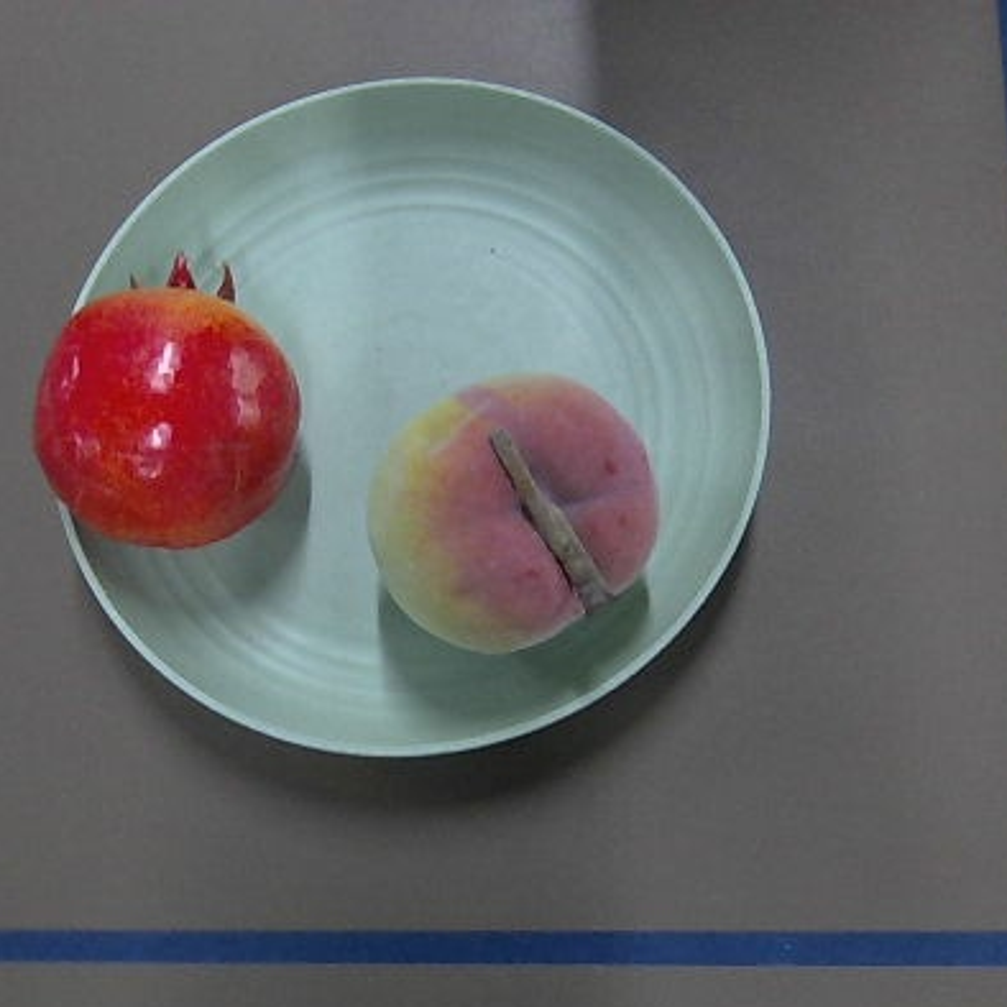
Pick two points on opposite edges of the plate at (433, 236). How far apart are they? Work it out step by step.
Physical size ≈ 22.8 cm
Edges: (396, 755), (444, 79)
Apparent size = √((444 − 396)² + (755 − 79)²) = 678 px
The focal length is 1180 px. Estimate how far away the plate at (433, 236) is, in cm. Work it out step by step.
Distance = focal length × physical size ÷ apparent size = 1180 × 22.8 ÷ 678 = 39.7 cm
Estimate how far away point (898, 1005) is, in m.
0.35
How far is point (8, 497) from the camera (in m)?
0.41
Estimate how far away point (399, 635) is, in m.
0.38
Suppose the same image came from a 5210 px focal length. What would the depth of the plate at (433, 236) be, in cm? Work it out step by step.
Distance = focal length × physical size ÷ apparent size = 5210 × 22.8 ÷ 678 = 175.2 cm
